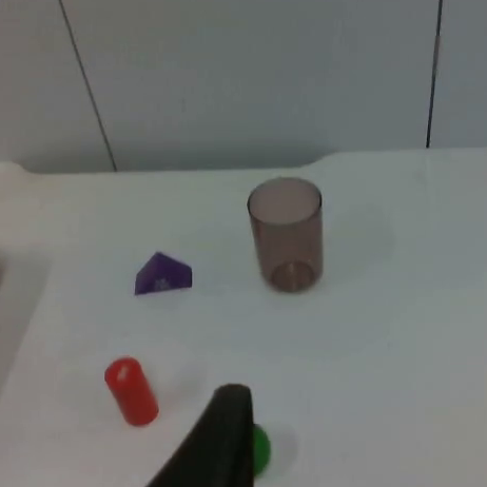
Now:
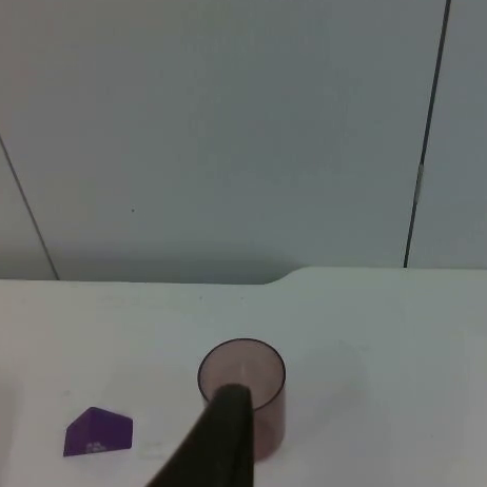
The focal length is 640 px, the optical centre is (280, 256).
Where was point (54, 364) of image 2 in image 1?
[121, 232]
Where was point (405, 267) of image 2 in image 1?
[427, 146]
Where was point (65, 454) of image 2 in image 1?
[136, 293]
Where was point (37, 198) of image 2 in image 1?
[100, 93]
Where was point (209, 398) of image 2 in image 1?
[259, 220]
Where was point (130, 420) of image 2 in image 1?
[189, 267]
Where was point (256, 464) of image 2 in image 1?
[294, 294]
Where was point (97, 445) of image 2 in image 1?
[163, 282]
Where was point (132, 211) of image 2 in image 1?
[182, 102]
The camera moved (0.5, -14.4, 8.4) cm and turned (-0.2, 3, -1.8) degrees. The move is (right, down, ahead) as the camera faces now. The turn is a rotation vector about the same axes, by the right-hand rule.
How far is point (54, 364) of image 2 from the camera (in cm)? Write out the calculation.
Same point in image 1: (121, 232)
Lens distortion: small
Without the rotation = (121, 232) rotated by (0.2, -3, 1.8) degrees = (86, 224)
Disparity in y = 224 - 364 = -140 px
Pixels from centre = 224 - 256 = -32 px
Depth = (focal length * move down - pixels from centre * move ahead) / disparity = (640 * (-14.4) - (-32) * 8.4) / (-140) = (-9216 - (-268.8)) / (-140) = -8947.2 / (-140) = 63.9 cm
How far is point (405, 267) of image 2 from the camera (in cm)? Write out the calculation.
Same point in image 1: (427, 146)
Lens distortion: small
Without the rotation = (427, 146) rotated by (0.2, -3, 1.8) degrees = (396, 149)
Disparity in y = 149 - 267 = -118 px
Pixels from centre = 149 - 256 = -107 px
Depth = (focal length * move down - pixels from centre * move ahead) / disparity = (640 * (-14.4) - (-107) * 8.4) / (-118) = (-9216 - (-898.8)) / (-118) = -8317.2 / (-118) = 70.5 cm
